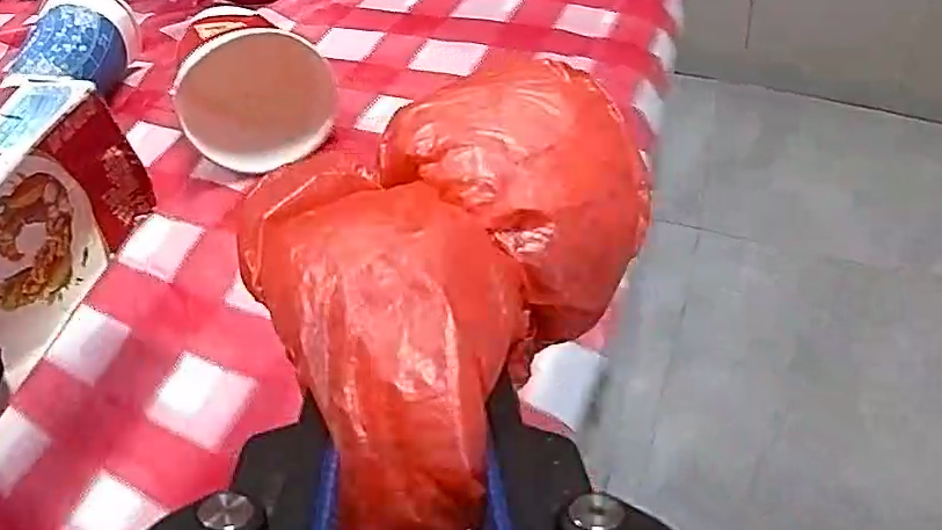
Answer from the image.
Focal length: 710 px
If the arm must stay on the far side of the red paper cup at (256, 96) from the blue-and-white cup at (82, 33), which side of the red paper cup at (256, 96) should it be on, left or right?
right
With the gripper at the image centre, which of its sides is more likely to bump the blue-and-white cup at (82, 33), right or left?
left
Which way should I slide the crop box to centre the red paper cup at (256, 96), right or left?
left
